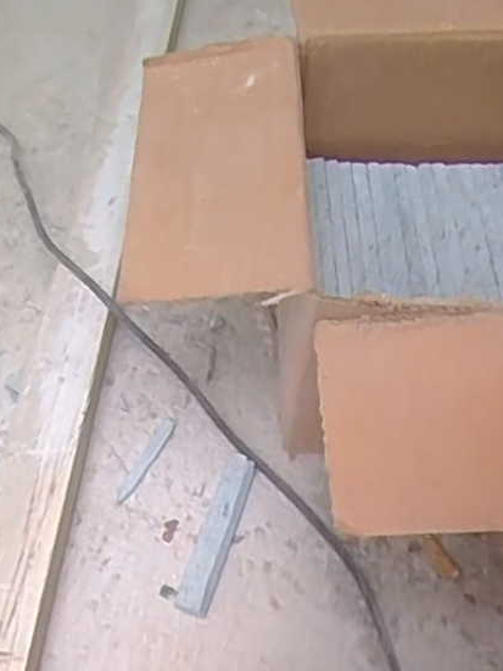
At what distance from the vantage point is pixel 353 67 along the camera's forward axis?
0.525 m

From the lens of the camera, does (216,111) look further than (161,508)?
No

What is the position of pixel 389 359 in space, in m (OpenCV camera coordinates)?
(0.073, 0.013, 0.396)

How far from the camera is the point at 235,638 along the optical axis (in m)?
0.491

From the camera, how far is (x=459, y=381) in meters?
0.388

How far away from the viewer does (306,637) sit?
1.627ft

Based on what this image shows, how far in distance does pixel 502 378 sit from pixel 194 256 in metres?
0.176

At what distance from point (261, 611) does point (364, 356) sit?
0.208 m

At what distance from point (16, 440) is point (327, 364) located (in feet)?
0.799

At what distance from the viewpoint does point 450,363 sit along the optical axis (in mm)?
389

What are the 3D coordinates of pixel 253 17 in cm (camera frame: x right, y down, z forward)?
(0.3, -39.0, 88.8)

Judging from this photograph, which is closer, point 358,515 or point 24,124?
point 358,515

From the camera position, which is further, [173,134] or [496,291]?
[496,291]

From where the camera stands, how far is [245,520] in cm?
53.8

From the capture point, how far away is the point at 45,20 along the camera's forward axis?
87.2 centimetres

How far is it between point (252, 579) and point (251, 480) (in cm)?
6.9

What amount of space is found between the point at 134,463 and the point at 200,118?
0.843 feet

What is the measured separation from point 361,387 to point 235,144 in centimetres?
16.7

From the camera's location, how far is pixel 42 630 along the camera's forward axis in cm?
46.2

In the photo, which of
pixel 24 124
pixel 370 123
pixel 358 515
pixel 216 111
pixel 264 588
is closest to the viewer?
pixel 358 515

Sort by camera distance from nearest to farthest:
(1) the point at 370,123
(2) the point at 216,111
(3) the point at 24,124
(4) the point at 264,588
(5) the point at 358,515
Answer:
(5) the point at 358,515 < (2) the point at 216,111 < (4) the point at 264,588 < (1) the point at 370,123 < (3) the point at 24,124

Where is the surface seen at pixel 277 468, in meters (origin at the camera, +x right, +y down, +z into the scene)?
(0.019, 0.099, 0.562)

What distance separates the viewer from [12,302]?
24.91 inches
